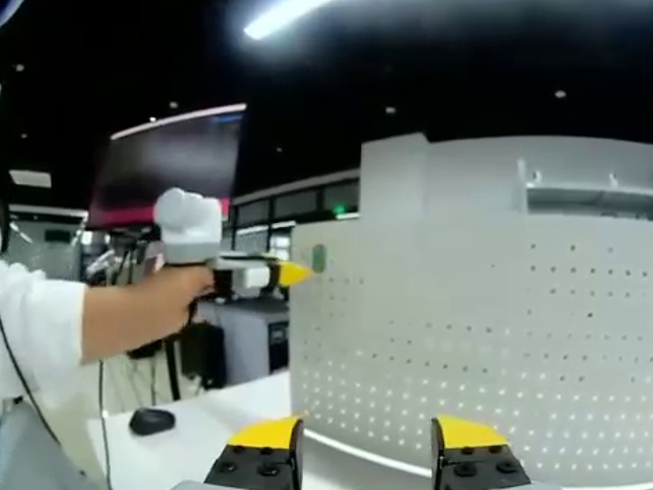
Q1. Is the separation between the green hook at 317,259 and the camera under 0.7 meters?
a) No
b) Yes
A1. b

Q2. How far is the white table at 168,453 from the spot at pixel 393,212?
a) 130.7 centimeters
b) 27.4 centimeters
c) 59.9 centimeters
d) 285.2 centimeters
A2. d

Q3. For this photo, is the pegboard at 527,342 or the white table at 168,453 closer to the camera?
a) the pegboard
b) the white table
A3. a

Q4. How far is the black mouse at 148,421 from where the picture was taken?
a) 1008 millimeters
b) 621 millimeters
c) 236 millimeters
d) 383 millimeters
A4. d

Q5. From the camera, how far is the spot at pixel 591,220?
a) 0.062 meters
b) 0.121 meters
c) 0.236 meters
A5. c

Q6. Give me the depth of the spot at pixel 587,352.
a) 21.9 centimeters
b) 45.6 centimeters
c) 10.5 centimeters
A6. a

